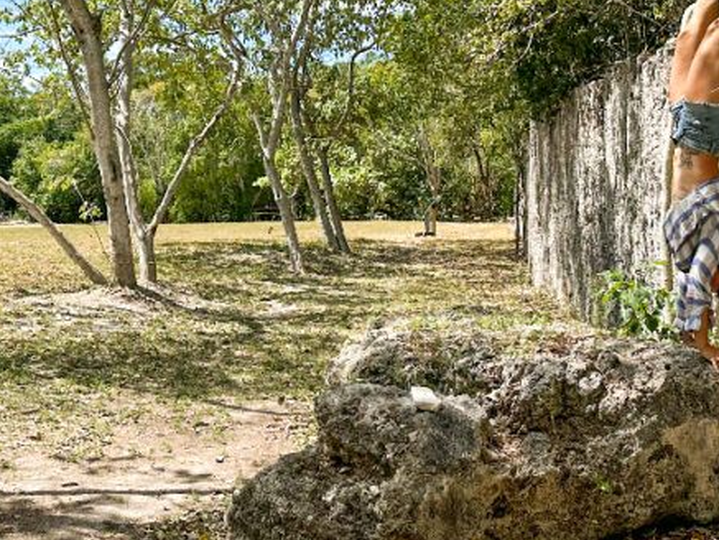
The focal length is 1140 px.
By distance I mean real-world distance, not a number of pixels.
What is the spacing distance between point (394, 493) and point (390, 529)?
133 mm

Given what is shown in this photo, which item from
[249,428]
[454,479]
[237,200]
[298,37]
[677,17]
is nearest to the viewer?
[454,479]

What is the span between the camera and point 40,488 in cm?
641

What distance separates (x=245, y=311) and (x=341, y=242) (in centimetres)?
905

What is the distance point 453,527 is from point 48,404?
5093 millimetres

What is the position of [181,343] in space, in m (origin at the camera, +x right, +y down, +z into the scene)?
(-1.83, 0.74, 11.77)

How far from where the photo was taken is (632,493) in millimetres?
4490

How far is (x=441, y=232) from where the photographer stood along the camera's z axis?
33.0 metres

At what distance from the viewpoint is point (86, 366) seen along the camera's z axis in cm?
1035

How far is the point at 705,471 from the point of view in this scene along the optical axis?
15.0 feet

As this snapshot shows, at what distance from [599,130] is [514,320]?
436 cm

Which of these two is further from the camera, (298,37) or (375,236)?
(375,236)

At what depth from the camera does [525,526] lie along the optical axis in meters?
4.44

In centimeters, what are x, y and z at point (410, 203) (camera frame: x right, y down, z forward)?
(192, -254, 4307)

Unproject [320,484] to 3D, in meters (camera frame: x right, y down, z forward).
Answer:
(-0.16, 0.84, 4.57)

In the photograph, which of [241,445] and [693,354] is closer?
[693,354]

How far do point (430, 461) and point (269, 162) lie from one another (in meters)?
14.8

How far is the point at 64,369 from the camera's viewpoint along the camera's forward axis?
1016 centimetres

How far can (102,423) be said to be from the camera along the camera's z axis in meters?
8.01

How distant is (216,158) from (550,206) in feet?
87.1

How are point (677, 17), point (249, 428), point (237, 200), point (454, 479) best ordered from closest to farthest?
point (454, 479), point (249, 428), point (677, 17), point (237, 200)

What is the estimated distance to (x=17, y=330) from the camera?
12.5 metres

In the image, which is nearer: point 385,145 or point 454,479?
point 454,479
